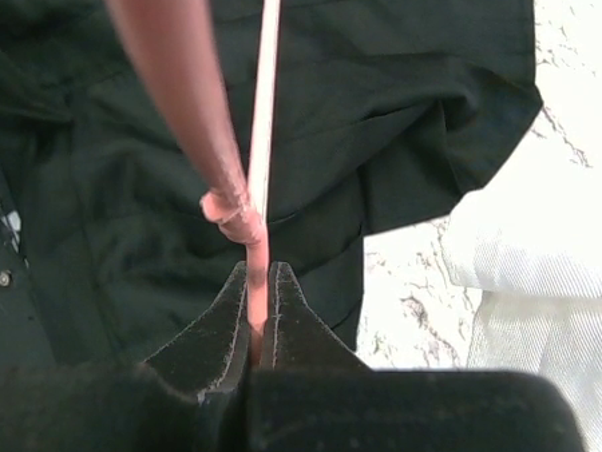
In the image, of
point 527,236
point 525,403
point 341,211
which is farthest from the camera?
point 341,211

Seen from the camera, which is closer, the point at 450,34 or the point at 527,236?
the point at 527,236

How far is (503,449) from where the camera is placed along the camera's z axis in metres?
0.031

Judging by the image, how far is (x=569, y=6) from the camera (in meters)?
0.396

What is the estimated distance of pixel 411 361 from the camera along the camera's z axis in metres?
0.393

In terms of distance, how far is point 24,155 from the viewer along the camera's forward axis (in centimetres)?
34.8

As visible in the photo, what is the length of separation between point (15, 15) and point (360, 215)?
0.858ft

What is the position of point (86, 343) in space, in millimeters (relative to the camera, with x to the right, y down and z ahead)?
(-136, 74, 331)

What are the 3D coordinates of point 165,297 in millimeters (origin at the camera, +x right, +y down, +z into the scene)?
(-88, 46, 341)

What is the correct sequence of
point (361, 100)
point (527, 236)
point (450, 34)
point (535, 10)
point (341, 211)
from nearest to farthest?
point (527, 236) < point (361, 100) < point (341, 211) < point (450, 34) < point (535, 10)

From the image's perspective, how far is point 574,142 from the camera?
0.399m

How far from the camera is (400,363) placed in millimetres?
392

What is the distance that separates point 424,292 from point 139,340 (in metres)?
0.204

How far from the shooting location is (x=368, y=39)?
1.159ft

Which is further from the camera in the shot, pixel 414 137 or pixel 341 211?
pixel 414 137

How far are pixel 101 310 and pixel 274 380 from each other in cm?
32.5

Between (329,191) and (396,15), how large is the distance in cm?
13.6

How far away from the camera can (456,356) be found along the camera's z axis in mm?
397

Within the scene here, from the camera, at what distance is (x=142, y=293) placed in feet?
1.107

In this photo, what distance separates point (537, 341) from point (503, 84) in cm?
26.2

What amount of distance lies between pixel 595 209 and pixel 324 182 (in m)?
0.182

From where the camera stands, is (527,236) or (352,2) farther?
(352,2)

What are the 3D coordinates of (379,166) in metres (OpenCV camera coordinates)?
(0.056, -0.043, 0.380)
